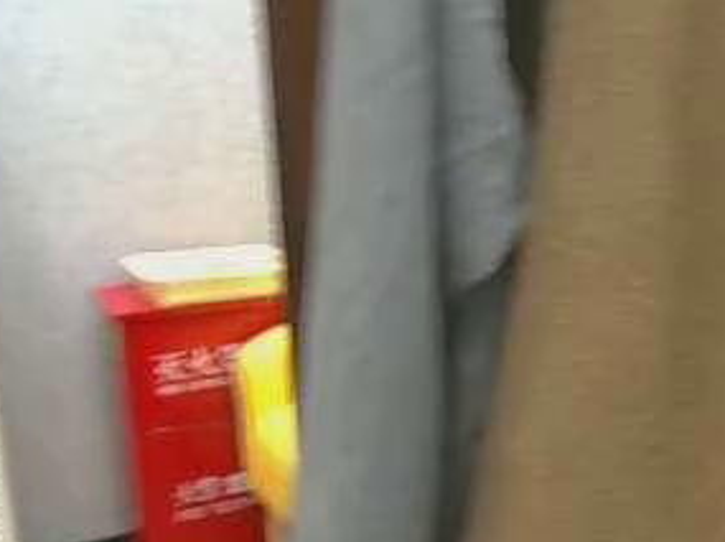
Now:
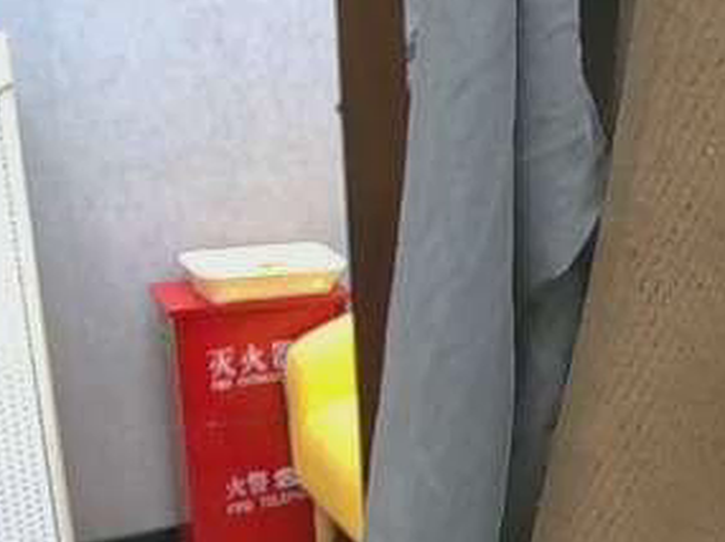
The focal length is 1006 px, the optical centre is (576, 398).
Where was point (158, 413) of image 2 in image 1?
[106, 419]
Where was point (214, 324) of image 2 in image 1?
[160, 328]
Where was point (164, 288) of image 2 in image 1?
[107, 292]
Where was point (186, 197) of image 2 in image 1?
[132, 198]
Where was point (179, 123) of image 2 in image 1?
[122, 123]
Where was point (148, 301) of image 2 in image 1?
[92, 305]
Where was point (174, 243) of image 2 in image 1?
[117, 245]
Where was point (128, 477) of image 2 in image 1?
[73, 484]
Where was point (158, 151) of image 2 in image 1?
[102, 152]
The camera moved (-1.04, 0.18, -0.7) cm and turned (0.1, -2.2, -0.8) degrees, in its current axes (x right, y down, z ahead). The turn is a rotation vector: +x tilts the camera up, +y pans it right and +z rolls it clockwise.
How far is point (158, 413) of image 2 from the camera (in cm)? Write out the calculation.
Same point in image 1: (106, 419)
Lens distortion: small
Corrected for the turn = (106, 419) rotated by (-0.1, 2.2, 0.8) degrees = (152, 414)
Parallax in x = 152 - 158 = -6 px, too small to triangulate
Estimated depth ~ 204.2 cm
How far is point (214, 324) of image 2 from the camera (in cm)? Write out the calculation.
Same point in image 1: (160, 328)
Lens distortion: small
Corrected for the turn = (160, 328) rotated by (-0.1, 2.2, 0.8) degrees = (206, 325)
Parallax in x = 206 - 214 = -8 px, too small to triangulate
Estimated depth ~ 186.1 cm
